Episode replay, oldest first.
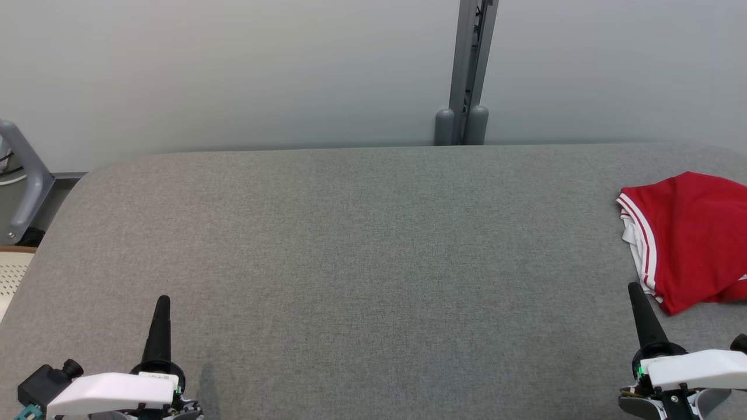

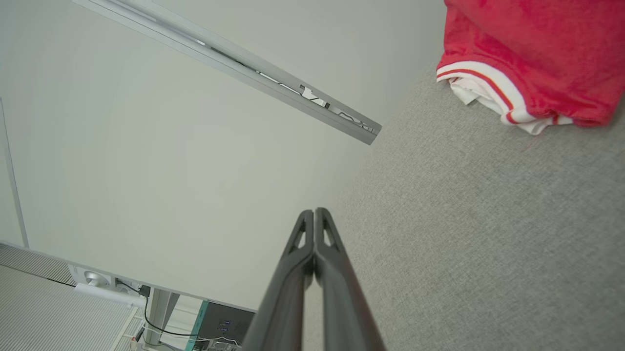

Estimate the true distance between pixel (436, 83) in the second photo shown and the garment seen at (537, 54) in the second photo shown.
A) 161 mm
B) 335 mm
A
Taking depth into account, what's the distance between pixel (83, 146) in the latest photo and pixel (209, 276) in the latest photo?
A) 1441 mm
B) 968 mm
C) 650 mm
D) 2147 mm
C
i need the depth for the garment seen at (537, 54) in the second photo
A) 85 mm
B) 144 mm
B
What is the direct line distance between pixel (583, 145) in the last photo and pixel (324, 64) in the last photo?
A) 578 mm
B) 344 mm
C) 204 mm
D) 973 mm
A
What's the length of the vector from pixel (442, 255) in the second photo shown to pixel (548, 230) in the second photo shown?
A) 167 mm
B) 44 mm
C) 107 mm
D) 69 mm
D
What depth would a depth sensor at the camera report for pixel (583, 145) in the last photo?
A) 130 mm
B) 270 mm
A
